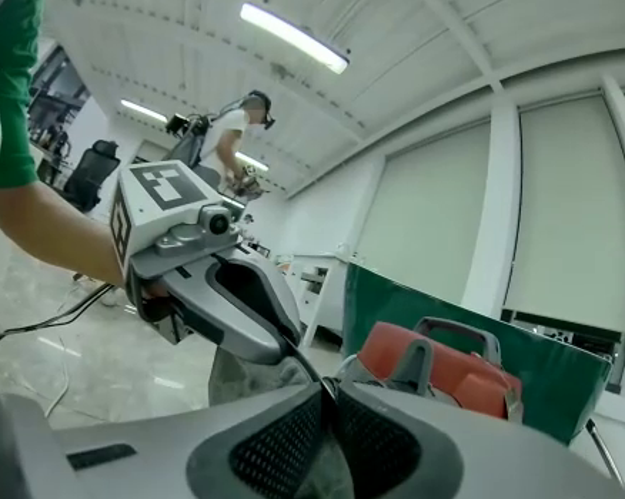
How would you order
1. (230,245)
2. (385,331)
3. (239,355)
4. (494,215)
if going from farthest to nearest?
(494,215) > (385,331) > (230,245) > (239,355)

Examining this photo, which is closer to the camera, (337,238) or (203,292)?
(203,292)

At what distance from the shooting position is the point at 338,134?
3.258 metres

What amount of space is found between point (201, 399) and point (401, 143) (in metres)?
3.045

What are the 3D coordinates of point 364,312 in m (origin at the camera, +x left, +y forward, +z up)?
(-0.202, 0.793, -0.247)

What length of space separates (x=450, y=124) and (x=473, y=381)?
2609mm

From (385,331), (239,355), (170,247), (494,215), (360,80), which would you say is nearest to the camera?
(239,355)

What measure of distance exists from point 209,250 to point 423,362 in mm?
202

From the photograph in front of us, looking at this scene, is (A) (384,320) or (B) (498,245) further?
(B) (498,245)

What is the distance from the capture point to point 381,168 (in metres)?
2.776

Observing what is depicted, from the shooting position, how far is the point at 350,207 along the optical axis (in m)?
2.815

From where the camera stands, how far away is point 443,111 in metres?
1.866

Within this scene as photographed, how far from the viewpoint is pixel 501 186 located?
1124mm

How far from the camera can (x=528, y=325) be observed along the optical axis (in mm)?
859

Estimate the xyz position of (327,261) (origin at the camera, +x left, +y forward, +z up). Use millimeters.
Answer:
(-120, 1729, -98)

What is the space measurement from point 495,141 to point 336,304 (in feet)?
6.038

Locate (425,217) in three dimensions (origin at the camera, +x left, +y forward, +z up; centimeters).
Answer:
(-103.3, 181.1, 31.5)

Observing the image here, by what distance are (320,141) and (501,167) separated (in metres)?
3.033

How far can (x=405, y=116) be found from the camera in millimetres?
2177

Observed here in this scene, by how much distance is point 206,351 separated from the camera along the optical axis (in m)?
0.854

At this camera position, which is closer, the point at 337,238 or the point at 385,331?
the point at 385,331

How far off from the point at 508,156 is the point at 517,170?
120 millimetres

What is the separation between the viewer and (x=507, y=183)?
3.579 ft
